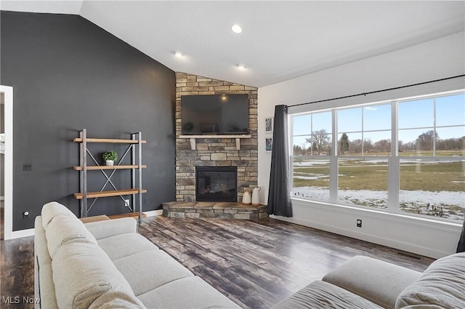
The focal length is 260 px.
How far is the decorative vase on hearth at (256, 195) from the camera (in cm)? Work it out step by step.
Opposite edges: (256, 186), (255, 205)
Physical span ≈ 37.2 cm
Span in pixels = √((256 − 255)² + (205 − 186)²) = 19 px
Distance = focal length × physical span ÷ span in pixels = 260 × 37.2 ÷ 19 = 509.1 cm
